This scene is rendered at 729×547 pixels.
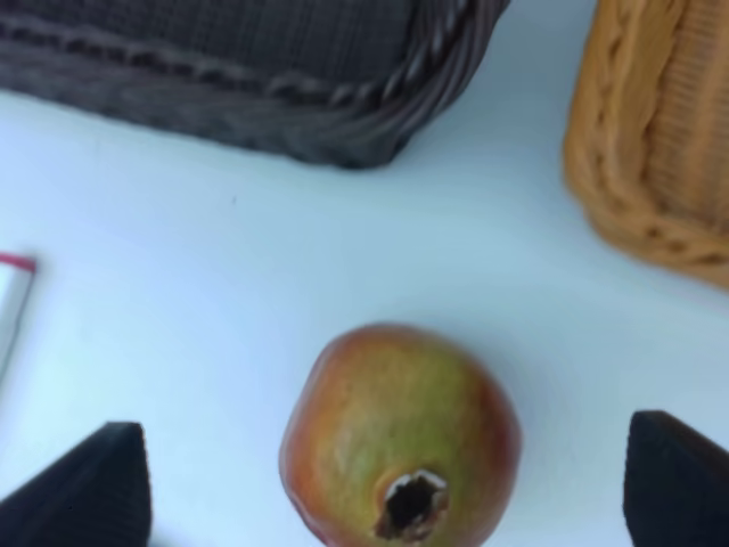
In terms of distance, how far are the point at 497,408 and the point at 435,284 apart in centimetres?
7.6

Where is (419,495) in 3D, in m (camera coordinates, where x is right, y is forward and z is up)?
(0.015, 0.186, -0.058)

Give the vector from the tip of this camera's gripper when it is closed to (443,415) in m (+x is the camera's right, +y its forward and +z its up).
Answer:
(0.018, 0.074, -0.008)

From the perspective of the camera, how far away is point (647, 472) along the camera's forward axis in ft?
0.36

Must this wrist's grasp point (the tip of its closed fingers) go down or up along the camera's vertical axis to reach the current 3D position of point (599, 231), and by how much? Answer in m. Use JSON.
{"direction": "up", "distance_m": 0.045}

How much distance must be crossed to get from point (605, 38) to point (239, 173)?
153mm

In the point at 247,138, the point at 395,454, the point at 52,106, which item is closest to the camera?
the point at 395,454

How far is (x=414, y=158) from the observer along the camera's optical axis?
288mm

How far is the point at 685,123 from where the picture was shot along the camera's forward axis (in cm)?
26.3

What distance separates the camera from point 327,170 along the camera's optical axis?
290 millimetres

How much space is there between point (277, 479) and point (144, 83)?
14.8cm

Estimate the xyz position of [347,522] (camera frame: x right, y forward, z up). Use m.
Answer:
(-0.004, 0.186, -0.066)

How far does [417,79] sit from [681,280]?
0.14 meters

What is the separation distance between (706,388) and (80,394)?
0.785ft

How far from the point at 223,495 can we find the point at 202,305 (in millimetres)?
74

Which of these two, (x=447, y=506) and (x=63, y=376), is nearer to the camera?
(x=447, y=506)

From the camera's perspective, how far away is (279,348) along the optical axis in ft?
0.90

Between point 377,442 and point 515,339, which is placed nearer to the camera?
point 377,442

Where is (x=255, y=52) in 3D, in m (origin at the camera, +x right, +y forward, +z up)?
(-0.044, 0.281, 0.091)

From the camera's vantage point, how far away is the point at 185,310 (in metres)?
0.28

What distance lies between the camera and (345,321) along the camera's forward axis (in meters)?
0.27

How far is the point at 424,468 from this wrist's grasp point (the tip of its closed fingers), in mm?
72

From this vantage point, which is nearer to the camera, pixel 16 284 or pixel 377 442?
pixel 377 442

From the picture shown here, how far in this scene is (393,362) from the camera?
0.20m

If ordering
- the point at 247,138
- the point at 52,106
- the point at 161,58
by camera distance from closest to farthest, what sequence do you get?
the point at 161,58
the point at 247,138
the point at 52,106

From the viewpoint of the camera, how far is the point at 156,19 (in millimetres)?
288

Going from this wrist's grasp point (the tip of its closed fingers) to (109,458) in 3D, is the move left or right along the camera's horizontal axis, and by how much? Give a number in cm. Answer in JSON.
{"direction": "left", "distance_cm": 4.3}
